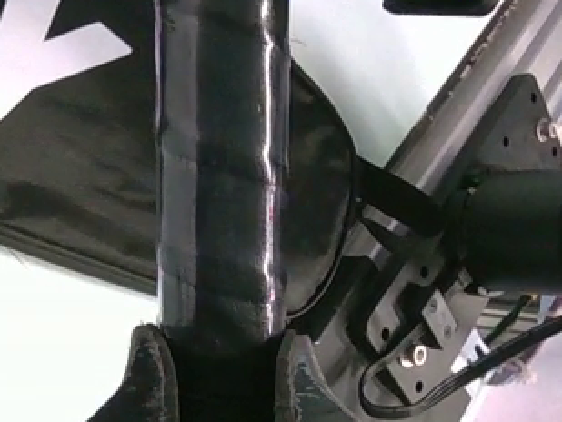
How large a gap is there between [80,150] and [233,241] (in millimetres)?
121

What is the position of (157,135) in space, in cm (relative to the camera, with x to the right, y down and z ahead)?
(-2.2, -1.3, 12.7)

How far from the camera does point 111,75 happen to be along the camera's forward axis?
237 mm

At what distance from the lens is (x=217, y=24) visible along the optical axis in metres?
0.12

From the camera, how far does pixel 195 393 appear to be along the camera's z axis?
0.11 m

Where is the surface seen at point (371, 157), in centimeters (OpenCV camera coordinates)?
(4.3, -2.5, 34.5)

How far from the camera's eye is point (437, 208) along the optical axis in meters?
0.35

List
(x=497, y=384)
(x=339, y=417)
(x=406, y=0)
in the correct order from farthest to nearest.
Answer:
(x=497, y=384), (x=406, y=0), (x=339, y=417)

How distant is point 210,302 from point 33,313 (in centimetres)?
12.0

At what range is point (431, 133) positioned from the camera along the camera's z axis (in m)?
0.37

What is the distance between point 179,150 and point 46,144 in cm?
11.3

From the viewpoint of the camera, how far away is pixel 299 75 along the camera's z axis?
0.943 feet

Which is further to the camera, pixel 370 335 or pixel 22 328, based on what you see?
pixel 370 335

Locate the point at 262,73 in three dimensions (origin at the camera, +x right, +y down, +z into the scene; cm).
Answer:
(-0.3, -2.3, 12.4)

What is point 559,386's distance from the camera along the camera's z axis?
1.535ft

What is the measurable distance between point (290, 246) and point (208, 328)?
15.6 cm

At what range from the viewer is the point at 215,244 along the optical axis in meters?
0.12

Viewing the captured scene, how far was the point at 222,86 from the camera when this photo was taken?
122mm

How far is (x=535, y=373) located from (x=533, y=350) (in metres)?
0.02

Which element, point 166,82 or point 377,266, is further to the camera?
point 377,266

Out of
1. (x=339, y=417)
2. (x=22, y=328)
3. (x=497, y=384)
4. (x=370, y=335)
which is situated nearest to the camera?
(x=339, y=417)

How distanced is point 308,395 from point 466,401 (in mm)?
307
